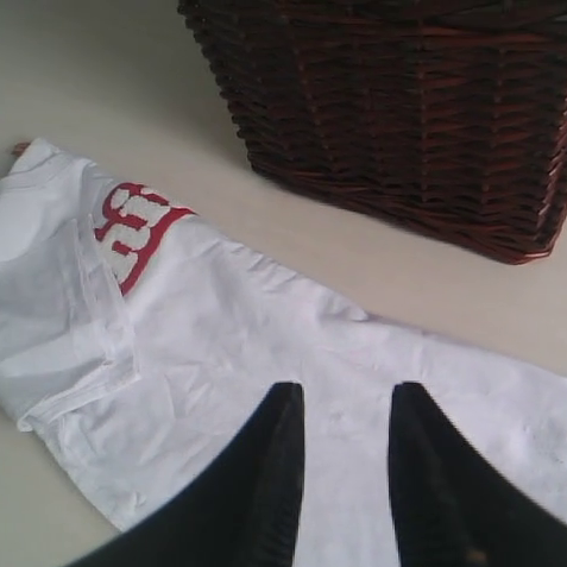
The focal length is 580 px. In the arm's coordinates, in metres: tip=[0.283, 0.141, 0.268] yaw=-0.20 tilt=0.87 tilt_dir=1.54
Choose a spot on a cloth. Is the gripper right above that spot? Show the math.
Cloth: pixel (206, 323)
Spot straight below the gripper: (425, 529)
Offset right in the picture: about -0.167 m
Offset up in the picture: about 0.152 m
Picture right, in the arm's axes = (cos(yaw), sin(yaw)) = (cos(-0.20), sin(-0.20)) = (0.980, -0.199)
Picture up, in the arm's axes = (-sin(yaw), cos(yaw)) = (0.199, 0.980)
Move = offset right * picture right + offset up * picture up = -0.167 * (0.980, -0.199) + 0.152 * (0.199, 0.980) = (-0.133, 0.182) m
New position = tip + move = (0.283, 0.141) + (-0.133, 0.182) = (0.150, 0.323) m
Distance to move = sqrt((-0.133)^2 + 0.182^2) = 0.225 m
Lined up (within 0.02 m)? 0.225 >= 0.02, so no
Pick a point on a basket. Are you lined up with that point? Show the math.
Basket: pixel (443, 119)
Spot straight below the gripper: (425, 529)
Offset right in the picture: about 0.032 m
Offset up in the picture: about 0.228 m
Picture right, in the arm's axes = (cos(yaw), sin(yaw)) = (cos(-0.20), sin(-0.20)) = (0.980, -0.199)
Picture up, in the arm's axes = (-sin(yaw), cos(yaw)) = (0.199, 0.980)
Move = offset right * picture right + offset up * picture up = 0.032 * (0.980, -0.199) + 0.228 * (0.199, 0.980) = (0.077, 0.217) m
New position = tip + move = (0.283, 0.141) + (0.077, 0.217) = (0.360, 0.358) m
Distance to move = sqrt(0.077^2 + 0.217^2) = 0.230 m
Lined up (within 0.02 m)? 0.230 >= 0.02, so no
